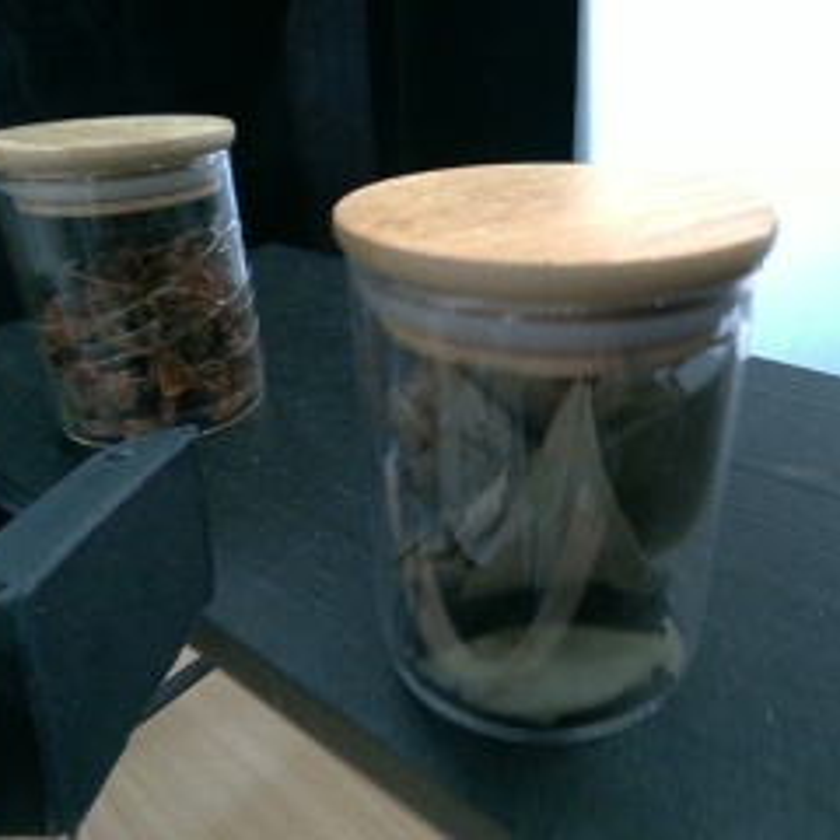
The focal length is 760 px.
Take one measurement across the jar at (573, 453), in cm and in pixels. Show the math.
True size ≈ 5.7 cm
Opposite edges: (369, 453), (726, 453)
Apparent size = 726 - 369 = 357 px
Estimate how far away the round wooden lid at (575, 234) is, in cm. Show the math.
True size ≈ 6.1 cm
Opposite edges: (337, 234), (775, 234)
Apparent size = 775 - 337 = 438 px
Distance from the camera = focal length × true size / apparent size = 760 × 6.1 / 438 = 10.6 cm
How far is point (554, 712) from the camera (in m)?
0.13
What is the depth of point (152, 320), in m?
0.21
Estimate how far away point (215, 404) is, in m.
0.23
